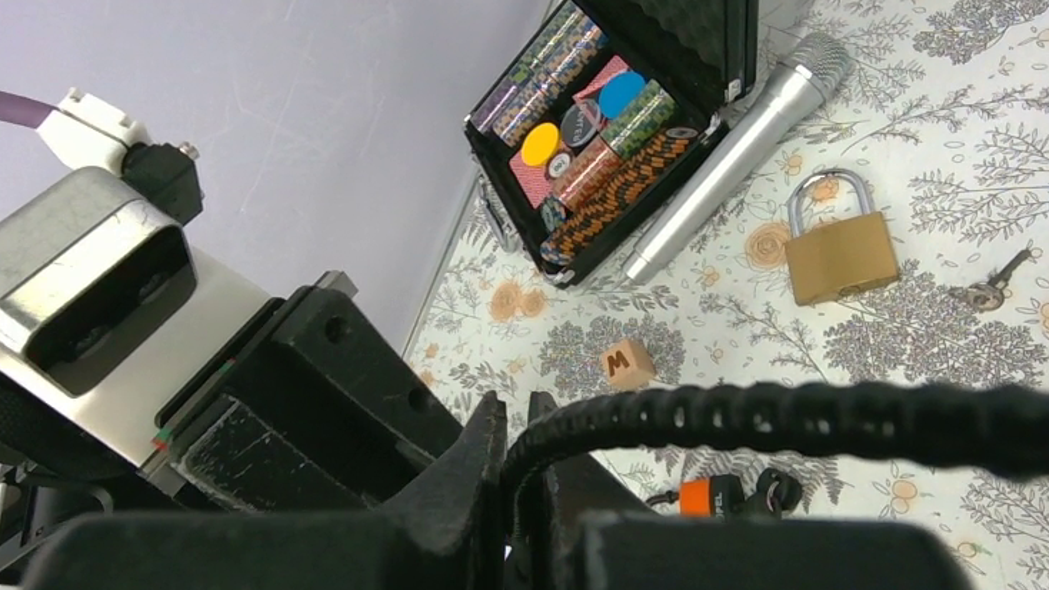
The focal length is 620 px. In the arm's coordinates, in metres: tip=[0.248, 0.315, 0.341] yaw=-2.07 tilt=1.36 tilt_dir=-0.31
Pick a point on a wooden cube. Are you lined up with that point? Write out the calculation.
Wooden cube: at (628, 366)
Spot straight below the gripper: (883, 522)
Offset right in the image: about -0.152 m
Offset up in the image: about 0.130 m
Image right, in the arm's axes = (cos(yaw), sin(yaw)) = (cos(-2.07), sin(-2.07)) = (-0.479, -0.878)
Image up, in the arm's axes = (-sin(yaw), cos(yaw)) = (0.878, -0.479)
Move = offset right * image right + offset up * image up = -0.152 * (-0.479, -0.878) + 0.130 * (0.878, -0.479) = (0.187, 0.071) m
Goal = tip + move = (0.248, 0.315) + (0.187, 0.071) = (0.435, 0.386) m
Distance to move = sqrt(0.187^2 + 0.071^2) = 0.200 m
Lined up (within 0.02 m)? 0.200 >= 0.02, so no
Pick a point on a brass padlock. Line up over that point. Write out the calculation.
Brass padlock: at (842, 262)
Spot straight below the gripper: (883, 522)
Offset right in the image: about 0.015 m (as if seen from straight overhead; perspective puts the point's pixel left of the landing spot)
Offset up in the image: about 0.169 m
Image right, in the arm's axes = (cos(yaw), sin(yaw)) = (cos(-2.07), sin(-2.07)) = (-0.479, -0.878)
Image up, in the arm's axes = (-sin(yaw), cos(yaw)) = (0.878, -0.479)
Move = offset right * image right + offset up * image up = 0.015 * (-0.479, -0.878) + 0.169 * (0.878, -0.479) = (0.141, -0.094) m
Goal = tip + move = (0.248, 0.315) + (0.141, -0.094) = (0.389, 0.221) m
Distance to move = sqrt(0.141^2 + (-0.094)^2) = 0.169 m
Lined up before moving (within 0.02 m)? 0.169 >= 0.02, so no
